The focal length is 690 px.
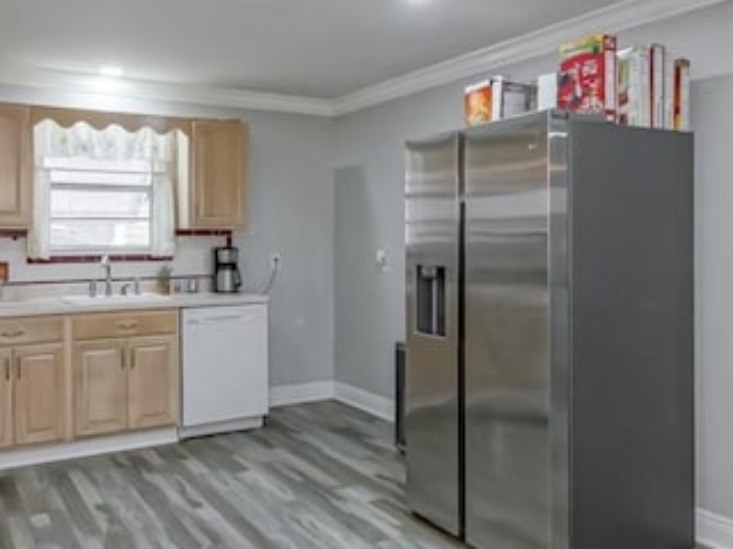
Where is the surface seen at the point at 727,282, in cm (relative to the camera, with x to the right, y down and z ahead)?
(156, 3, 305)

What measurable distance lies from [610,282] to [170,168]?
135 inches

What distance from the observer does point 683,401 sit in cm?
308

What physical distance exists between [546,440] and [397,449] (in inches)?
75.0

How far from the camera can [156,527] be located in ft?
10.9

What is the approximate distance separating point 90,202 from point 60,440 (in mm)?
1642

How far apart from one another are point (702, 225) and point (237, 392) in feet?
10.2

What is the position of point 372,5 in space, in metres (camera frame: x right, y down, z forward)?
(0.02, -1.33, 3.32)

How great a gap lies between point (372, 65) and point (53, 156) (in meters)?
2.27

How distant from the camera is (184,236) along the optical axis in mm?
5259

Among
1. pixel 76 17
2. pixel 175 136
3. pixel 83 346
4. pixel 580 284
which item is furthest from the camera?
pixel 175 136

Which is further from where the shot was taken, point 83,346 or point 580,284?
point 83,346

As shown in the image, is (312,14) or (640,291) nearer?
(640,291)

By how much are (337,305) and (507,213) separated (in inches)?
123

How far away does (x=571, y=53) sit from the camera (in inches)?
118

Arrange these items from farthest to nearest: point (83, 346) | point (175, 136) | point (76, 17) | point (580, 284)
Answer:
point (175, 136) → point (83, 346) → point (76, 17) → point (580, 284)

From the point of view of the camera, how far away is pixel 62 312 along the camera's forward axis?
4.16 meters

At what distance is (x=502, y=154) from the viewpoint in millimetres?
2835

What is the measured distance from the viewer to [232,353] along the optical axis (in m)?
4.79

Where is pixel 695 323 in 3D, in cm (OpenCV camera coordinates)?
(146, 21, 315)

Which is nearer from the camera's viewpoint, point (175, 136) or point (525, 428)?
point (525, 428)

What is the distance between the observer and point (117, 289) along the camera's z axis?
496 cm

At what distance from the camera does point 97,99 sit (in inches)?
188
